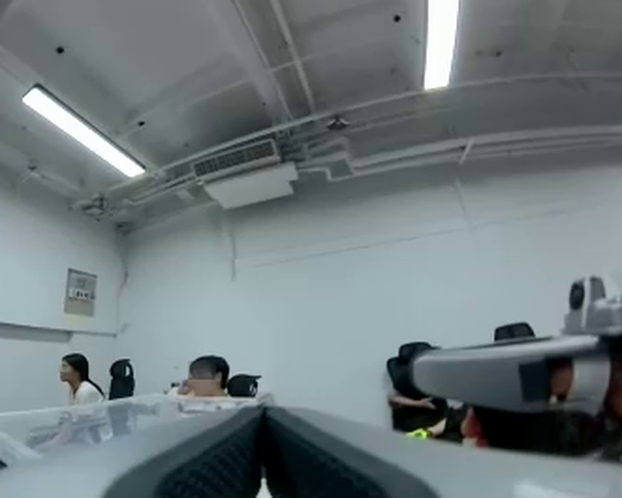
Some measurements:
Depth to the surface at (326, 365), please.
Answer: 2.71 m
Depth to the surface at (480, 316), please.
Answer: 2.62 m
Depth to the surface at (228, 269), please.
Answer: 3.20 m
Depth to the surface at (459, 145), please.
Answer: 2.53 m
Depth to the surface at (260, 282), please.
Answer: 3.09 m
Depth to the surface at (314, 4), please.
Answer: 1.84 m
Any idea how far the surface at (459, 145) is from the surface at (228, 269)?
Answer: 2.74 m
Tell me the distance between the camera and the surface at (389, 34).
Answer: 2.18 m
